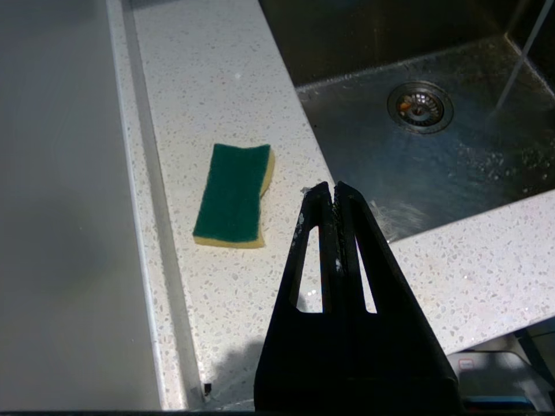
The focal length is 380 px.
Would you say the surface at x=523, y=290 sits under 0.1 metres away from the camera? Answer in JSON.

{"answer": false}

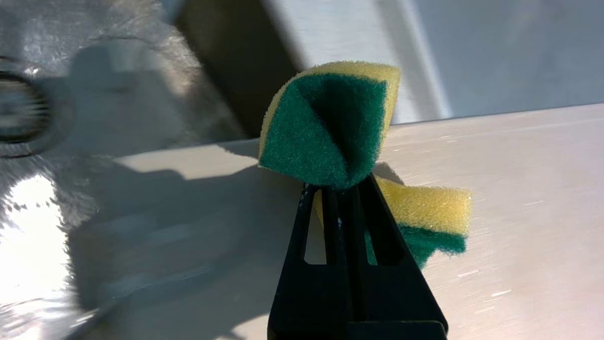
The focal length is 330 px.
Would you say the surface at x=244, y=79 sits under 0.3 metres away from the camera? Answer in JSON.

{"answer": false}

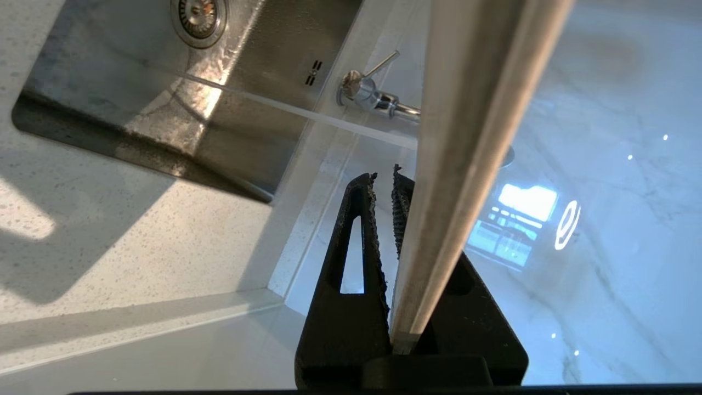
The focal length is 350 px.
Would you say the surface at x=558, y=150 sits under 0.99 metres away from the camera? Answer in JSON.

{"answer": true}

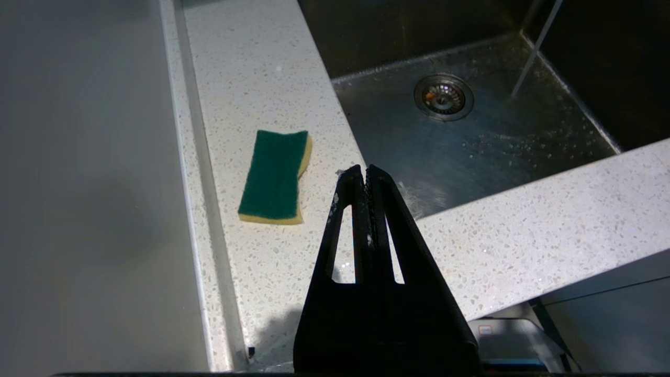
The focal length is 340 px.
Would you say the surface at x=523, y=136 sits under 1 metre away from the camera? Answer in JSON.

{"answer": true}

